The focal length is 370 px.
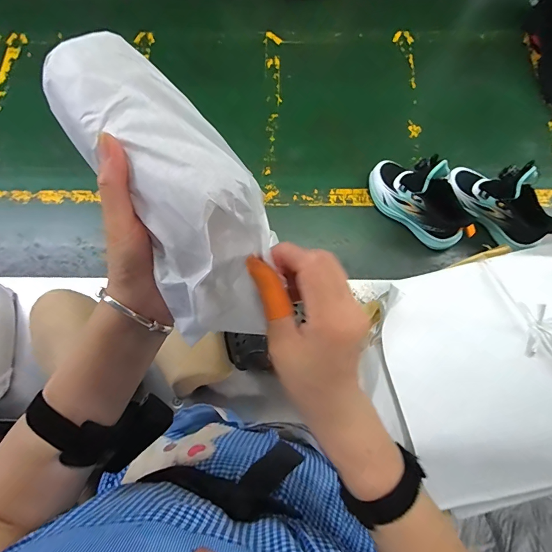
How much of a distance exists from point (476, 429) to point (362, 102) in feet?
2.16

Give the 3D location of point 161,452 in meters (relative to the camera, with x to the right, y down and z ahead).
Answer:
(-0.125, 0.193, 0.404)

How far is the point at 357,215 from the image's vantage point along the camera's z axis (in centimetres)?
71.6

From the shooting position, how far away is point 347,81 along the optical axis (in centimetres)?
81.1

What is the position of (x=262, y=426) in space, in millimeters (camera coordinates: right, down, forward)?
(-16, 188, 460)

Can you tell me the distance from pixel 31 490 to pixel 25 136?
781 millimetres

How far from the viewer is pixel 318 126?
77.5cm

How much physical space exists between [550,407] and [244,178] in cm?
54.7

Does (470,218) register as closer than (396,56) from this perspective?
Yes

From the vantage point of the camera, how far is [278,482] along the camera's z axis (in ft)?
1.13

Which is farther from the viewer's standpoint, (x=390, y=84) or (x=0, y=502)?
(x=390, y=84)

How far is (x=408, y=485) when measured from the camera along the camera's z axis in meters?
0.27

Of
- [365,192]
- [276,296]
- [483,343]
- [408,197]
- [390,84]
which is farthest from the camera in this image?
[390,84]

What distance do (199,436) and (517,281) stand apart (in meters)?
0.52

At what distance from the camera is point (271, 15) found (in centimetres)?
85.3

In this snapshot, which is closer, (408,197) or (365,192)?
(408,197)

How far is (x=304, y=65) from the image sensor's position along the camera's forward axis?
0.83 m

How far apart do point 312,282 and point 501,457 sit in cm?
48.3

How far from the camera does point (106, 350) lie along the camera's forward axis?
0.894ft

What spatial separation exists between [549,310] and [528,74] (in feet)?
1.87

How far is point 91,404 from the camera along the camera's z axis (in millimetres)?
277

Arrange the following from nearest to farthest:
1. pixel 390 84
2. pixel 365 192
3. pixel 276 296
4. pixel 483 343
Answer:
pixel 276 296
pixel 483 343
pixel 365 192
pixel 390 84

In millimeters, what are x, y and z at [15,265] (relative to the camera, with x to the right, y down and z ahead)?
(-483, -20, 682)
